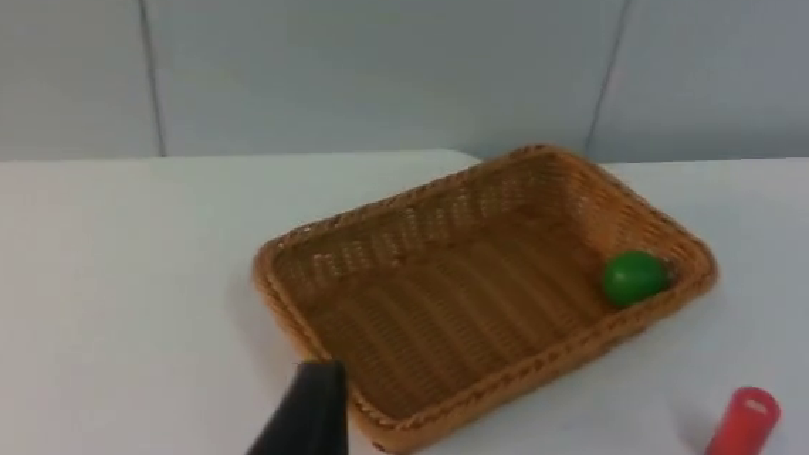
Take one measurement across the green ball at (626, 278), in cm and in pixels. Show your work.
Physical span ~ 4.6 cm
Edges: (603, 290), (661, 263)
Span in pixels = sqrt((661 - 603)**2 + (290 - 263)**2) = 64 px
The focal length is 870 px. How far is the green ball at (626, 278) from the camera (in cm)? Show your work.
Distance from the camera = focal length * physical span / span in pixels = 870 * 4.6 / 64 = 62.5 cm
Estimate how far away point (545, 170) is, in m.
0.748
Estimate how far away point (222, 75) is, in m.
0.763
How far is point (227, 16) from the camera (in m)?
0.726
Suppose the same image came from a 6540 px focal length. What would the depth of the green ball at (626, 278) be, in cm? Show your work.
Distance from the camera = focal length * physical span / span in pixels = 6540 * 4.6 / 64 = 470.1 cm
